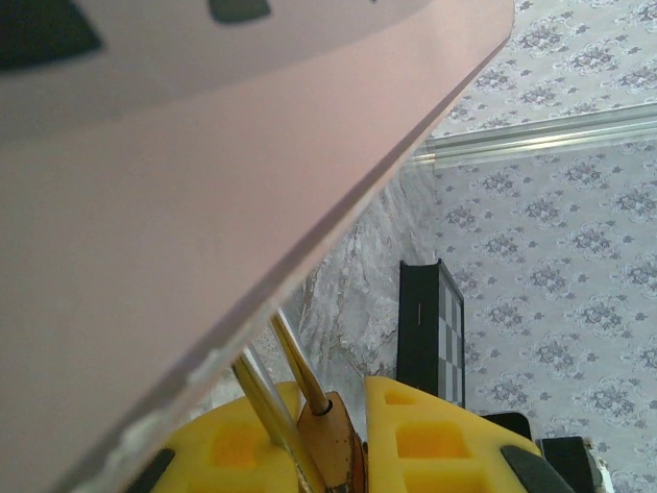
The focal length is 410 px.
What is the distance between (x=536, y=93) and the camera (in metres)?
0.617

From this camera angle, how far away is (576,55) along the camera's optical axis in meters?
0.546

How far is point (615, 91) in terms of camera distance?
0.598 m

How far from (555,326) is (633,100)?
366 millimetres

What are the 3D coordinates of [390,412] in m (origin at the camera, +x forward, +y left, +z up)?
(0.073, -0.011, -0.030)

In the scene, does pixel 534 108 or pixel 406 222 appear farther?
pixel 534 108

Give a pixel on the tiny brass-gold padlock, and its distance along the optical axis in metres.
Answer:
(334, 461), 0.075 metres

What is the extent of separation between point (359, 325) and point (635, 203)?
1.787ft

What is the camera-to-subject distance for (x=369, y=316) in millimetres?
338

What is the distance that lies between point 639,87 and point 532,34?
20.6 cm

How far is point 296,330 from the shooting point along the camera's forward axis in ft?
0.746

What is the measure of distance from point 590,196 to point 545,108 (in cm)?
15.7

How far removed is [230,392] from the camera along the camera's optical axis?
0.173m

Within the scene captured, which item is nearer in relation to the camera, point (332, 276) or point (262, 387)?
point (262, 387)

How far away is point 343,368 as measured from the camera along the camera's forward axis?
0.283m

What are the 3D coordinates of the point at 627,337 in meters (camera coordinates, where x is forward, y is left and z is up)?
(0.558, -0.416, -0.126)

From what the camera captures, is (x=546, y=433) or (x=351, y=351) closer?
(x=351, y=351)

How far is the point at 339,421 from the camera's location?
83mm
